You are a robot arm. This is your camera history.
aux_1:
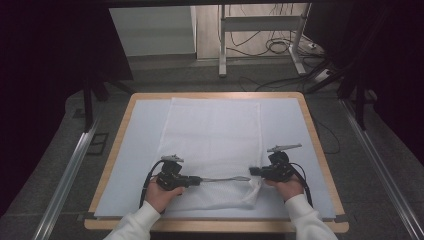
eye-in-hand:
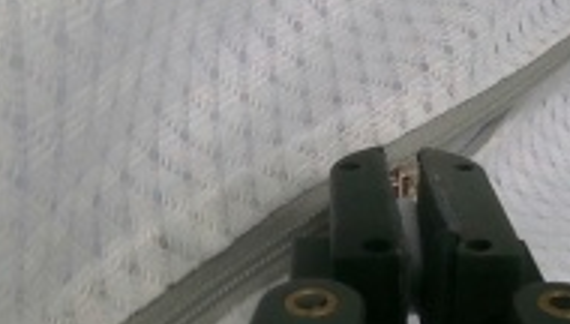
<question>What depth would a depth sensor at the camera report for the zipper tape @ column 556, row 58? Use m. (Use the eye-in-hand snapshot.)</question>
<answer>The z-distance from the camera to the zipper tape @ column 556, row 58 is 0.176 metres.</answer>
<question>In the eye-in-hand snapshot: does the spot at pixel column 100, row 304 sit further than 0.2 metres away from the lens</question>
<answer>no</answer>
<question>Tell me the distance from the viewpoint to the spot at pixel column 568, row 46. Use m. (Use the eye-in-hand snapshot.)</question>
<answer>The camera sees the spot at pixel column 568, row 46 at a depth of 0.178 metres.</answer>
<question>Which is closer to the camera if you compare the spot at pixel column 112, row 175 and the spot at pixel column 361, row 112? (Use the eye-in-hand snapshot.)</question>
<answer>For the spot at pixel column 112, row 175 versus the spot at pixel column 361, row 112, closer to the camera is the spot at pixel column 112, row 175.</answer>
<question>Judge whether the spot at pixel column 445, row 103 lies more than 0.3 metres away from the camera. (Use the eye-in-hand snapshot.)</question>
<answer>no</answer>
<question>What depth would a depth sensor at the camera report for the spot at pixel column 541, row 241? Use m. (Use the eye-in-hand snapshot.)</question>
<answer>From where the picture was taken, the spot at pixel column 541, row 241 is about 0.155 metres away.</answer>
